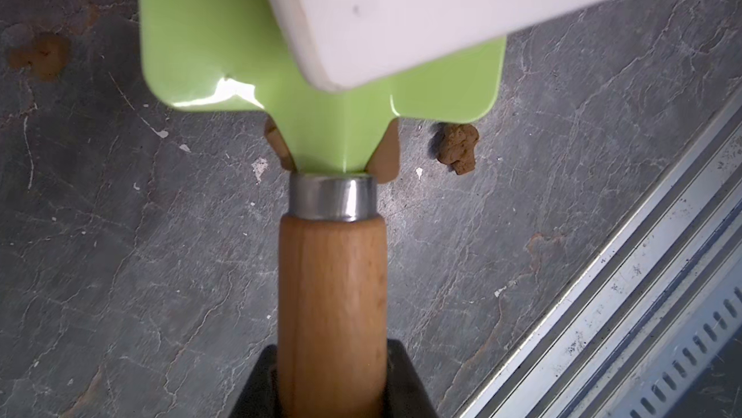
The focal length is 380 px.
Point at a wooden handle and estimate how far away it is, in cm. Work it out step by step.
Pixel: (331, 354)
Edges: (277, 362), (386, 363)
Span in the image = √((386 − 277)² + (363 − 362)²) = 109 px
Physical span ≈ 2.0 cm
Depth = focal length × physical span / span in the image = 380 × 2.0 / 109 = 7.0 cm
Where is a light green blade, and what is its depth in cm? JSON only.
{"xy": [217, 57], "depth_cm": 6.7}
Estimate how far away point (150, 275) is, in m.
0.199
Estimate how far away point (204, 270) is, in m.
0.204
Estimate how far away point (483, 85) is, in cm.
8.0
